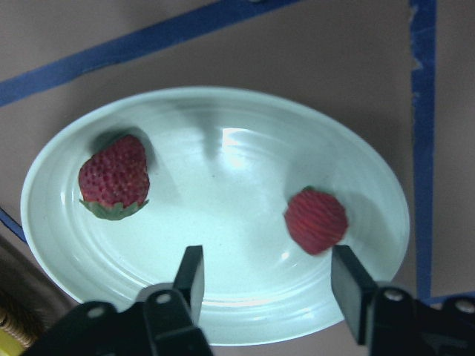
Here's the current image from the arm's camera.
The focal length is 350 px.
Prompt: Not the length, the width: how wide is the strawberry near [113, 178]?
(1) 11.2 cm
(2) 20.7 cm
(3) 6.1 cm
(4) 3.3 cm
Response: (4) 3.3 cm

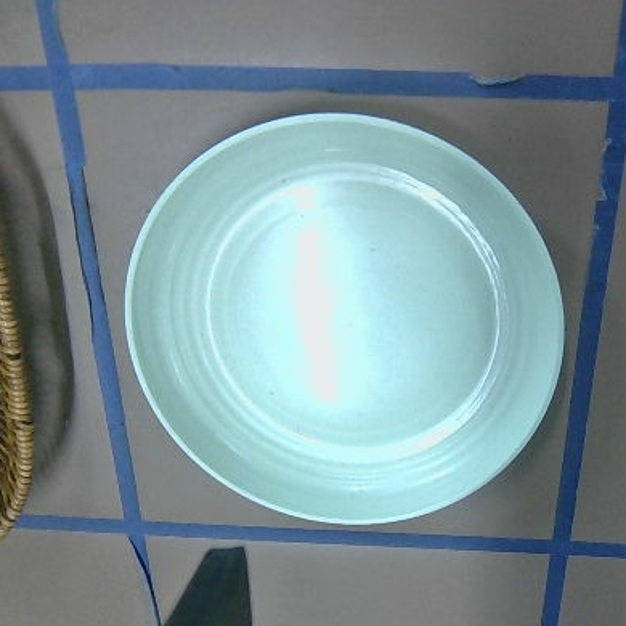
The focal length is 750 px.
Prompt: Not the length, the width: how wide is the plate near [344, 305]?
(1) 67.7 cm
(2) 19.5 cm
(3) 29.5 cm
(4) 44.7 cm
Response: (2) 19.5 cm

